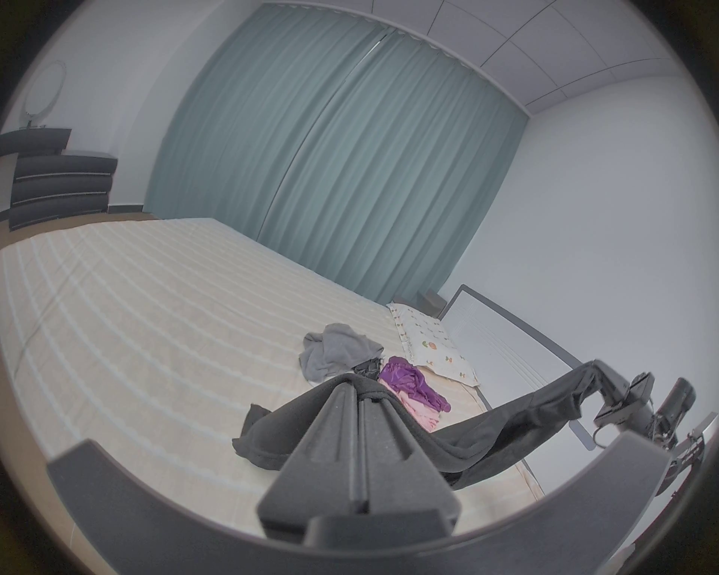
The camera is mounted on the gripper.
how about the spot at pixel (484, 240), is it farther than 2 metres from the camera
Answer yes or no. Answer: No.
What is the distance between the camera and the spot at pixel (482, 169) (meters)? Answer: Looks like 1.42 metres.
Say the depth of the spot at pixel (522, 250). Measure in meters. Answer: It's roughly 1.01 metres from the lens.
how far away is the spot at pixel (379, 137) from the camera in this shot
Measure in meters. Answer: Roughly 1.34 metres from the viewpoint.
How far away from the viewer does the spot at pixel (444, 118) sit (meters)? Answer: 1.28 metres or so.
